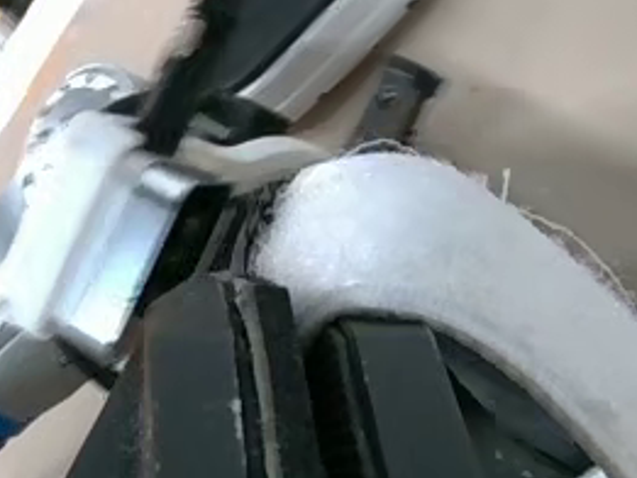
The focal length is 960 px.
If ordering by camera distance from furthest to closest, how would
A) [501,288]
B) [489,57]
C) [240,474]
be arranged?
1. [489,57]
2. [501,288]
3. [240,474]

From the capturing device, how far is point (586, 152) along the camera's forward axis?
30.8cm

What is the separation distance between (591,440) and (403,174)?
0.028m

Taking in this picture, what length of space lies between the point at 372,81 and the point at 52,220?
0.222m

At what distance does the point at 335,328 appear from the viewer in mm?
78

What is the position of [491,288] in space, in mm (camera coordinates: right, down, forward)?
(15, 4, 85)

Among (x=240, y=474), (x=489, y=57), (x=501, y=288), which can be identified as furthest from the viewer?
(x=489, y=57)

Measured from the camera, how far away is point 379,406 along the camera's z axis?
0.227 ft

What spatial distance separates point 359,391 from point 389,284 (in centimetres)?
1.3

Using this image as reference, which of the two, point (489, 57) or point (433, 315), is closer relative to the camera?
point (433, 315)

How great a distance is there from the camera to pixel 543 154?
32.0 centimetres

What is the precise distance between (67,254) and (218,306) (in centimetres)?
11.4

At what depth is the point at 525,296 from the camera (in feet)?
0.285

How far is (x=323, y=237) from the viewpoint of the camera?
0.085 meters

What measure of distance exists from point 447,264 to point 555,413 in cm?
1.5

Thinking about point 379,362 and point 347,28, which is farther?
point 347,28

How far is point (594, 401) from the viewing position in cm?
8.5

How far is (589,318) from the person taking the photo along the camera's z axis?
9.0 centimetres

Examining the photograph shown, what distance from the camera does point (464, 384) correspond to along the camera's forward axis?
0.082m

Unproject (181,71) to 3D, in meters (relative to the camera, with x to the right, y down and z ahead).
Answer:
(-0.028, -0.034, 0.195)

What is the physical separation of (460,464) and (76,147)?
135mm

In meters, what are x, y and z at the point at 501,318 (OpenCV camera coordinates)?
(0.015, 0.007, 0.084)
